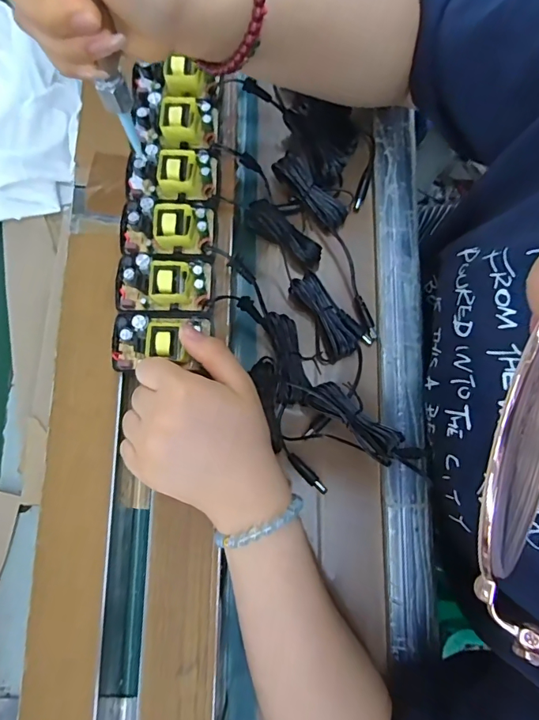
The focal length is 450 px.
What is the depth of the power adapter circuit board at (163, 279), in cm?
32.4
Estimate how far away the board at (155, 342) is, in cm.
31.1
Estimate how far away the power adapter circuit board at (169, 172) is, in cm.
33.6
